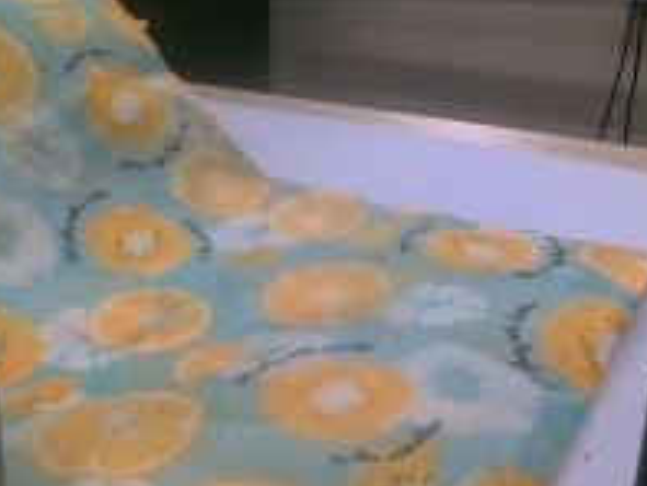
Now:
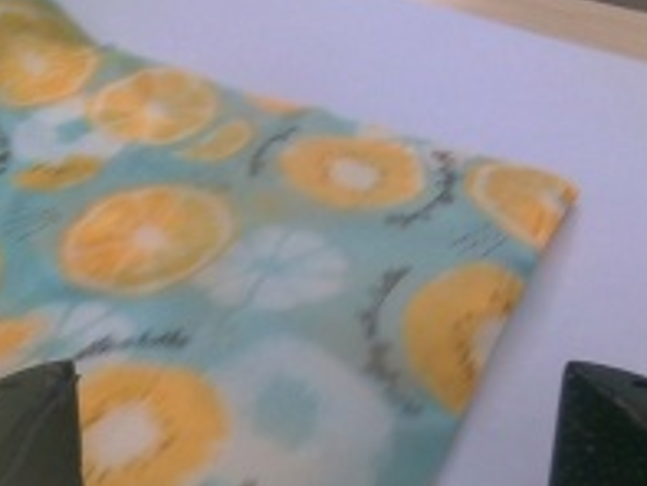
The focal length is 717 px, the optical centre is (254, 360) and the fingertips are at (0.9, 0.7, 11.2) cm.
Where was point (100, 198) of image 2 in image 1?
[285, 271]
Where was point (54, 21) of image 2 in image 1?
[236, 160]
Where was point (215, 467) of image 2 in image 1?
[409, 414]
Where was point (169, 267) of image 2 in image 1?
[346, 310]
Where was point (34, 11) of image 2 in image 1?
[223, 153]
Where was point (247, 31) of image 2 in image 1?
[381, 168]
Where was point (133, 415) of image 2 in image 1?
[340, 386]
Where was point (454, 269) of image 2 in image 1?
[573, 302]
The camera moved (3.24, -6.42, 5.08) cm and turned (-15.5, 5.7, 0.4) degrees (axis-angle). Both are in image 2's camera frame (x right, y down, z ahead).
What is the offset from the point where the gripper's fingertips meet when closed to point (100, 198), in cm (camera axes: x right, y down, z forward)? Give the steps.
In image 1: (285, 271)
Lens distortion: small
Corrected for the turn = (285, 271) rotated by (15.5, -5.7, -0.4) degrees = (211, 62)
Disparity in y = 62 - 198 = -136 px
Pixels from centre = 62 - 360 = -298 px
Depth = (focal length * move down - pixels from centre * move ahead) / disparity = (717 * (-6.42) - (-298) * 5.08) / (-136) = (-4603.14 - (-1513.84)) / (-136) = -3089.3 / (-136) = 22.7 cm
Right of the camera = (x - centre x) * depth / focal length = (100 - 254) * 22.7 / 717 = -4.9 cm
Down from the camera = (y - centre y) * depth / focal length = (198 - 360) * 22.7 / 717 = -5.1 cm
From the fingertips = (right, down, depth) - fingertips = (-4.9, -5.1, 22.7) - (0.9, 0.7, 11.2) = (-5.8, -5.8, 11.5) cm
If I closed now, would that point be between the fingertips? no
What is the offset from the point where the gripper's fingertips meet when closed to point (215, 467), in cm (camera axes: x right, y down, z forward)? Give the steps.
In image 1: (409, 414)
Lens distortion: small
Corrected for the turn = (409, 414) rotated by (15.5, -5.7, -0.4) degrees = (337, 218)
Disparity in y = 218 - 467 = -249 px
Pixels from centre = 218 - 360 = -142 px
Depth = (focal length * move down - pixels from centre * move ahead) / disparity = (717 * (-6.42) - (-142) * 5.08) / (-249) = (-4603.14 - (-721.36)) / (-249) = -3881.78 / (-249) = 15.6 cm
Right of the camera = (x - centre x) * depth / focal length = (215 - 254) * 15.6 / 717 = -0.8 cm
Down from the camera = (y - centre y) * depth / focal length = (467 - 360) * 15.6 / 717 = 2.3 cm
From the fingertips = (right, down, depth) - fingertips = (-0.8, 2.3, 15.6) - (0.9, 0.7, 11.2) = (-1.7, 1.6, 4.4) cm
If I closed now, would that point be between the fingertips? no
